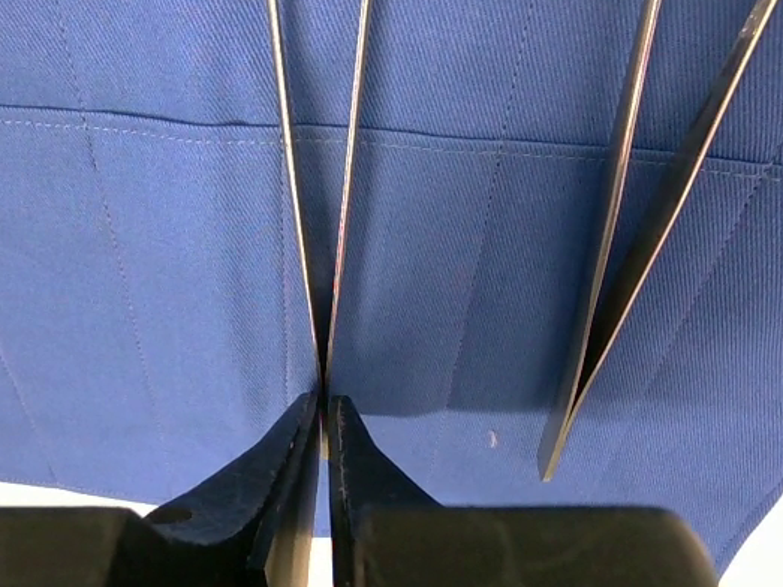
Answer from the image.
The royal-blue cloth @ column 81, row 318 lies to the gripper's left.
